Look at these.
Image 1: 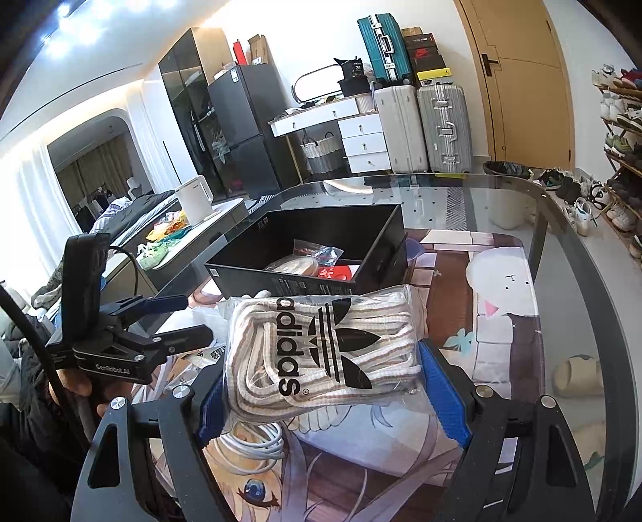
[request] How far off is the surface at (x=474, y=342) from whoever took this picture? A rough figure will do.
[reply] Approximately 17 centimetres.
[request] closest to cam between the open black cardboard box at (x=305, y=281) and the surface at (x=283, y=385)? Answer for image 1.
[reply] The nearer one is the surface at (x=283, y=385).
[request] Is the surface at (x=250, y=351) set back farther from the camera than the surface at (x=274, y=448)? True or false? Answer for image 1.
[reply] false
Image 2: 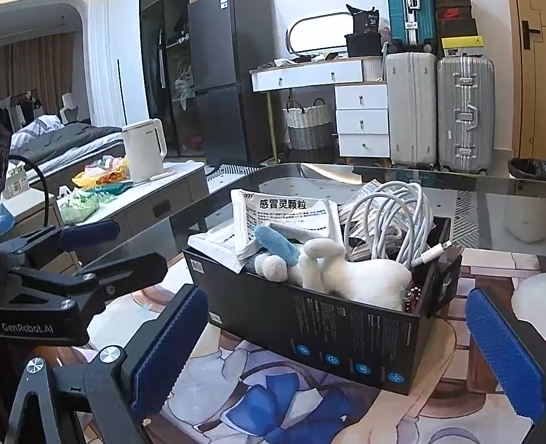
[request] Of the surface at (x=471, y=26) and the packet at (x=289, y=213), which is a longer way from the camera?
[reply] The surface at (x=471, y=26) is more distant.
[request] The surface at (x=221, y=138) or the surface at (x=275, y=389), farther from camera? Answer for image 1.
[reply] I'd go with the surface at (x=221, y=138).
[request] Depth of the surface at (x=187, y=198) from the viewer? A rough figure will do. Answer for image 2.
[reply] Depth: 117 centimetres.
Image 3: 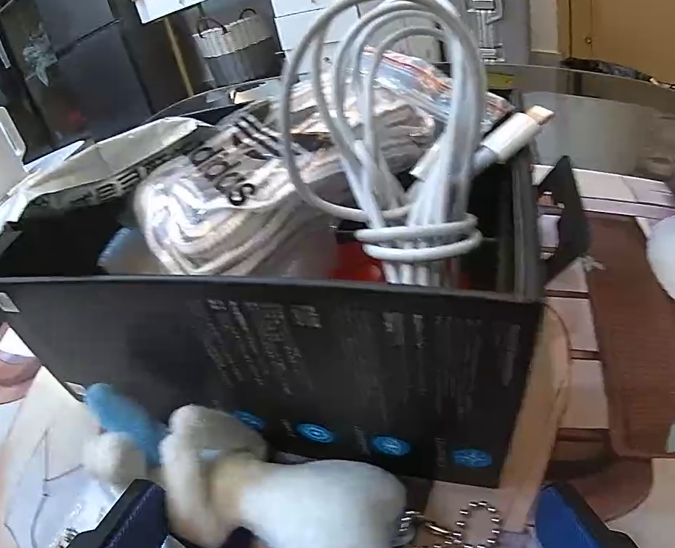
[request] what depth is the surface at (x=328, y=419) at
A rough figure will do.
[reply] Close to 11 centimetres.
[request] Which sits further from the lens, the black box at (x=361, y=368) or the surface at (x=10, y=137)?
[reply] the surface at (x=10, y=137)
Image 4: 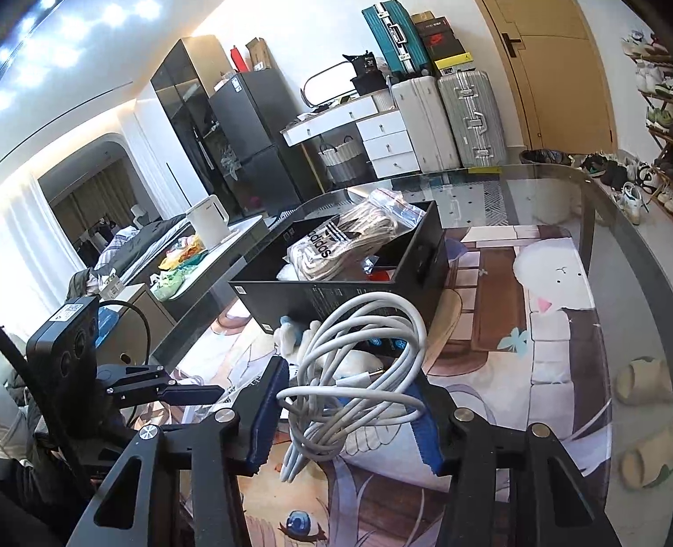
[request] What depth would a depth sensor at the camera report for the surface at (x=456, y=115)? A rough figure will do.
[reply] Estimated at 141 centimetres.
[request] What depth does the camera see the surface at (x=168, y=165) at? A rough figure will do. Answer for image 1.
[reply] I'd estimate 263 centimetres.
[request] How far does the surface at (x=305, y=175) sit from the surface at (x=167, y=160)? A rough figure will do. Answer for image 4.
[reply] Close to 200 centimetres.
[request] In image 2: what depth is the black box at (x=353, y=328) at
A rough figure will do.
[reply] 16 centimetres from the camera.
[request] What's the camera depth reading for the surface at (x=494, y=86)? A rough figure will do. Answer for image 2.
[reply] The surface at (x=494, y=86) sits about 129 centimetres away.
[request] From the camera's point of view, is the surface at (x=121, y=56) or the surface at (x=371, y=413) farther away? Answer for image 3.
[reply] That would be the surface at (x=121, y=56).
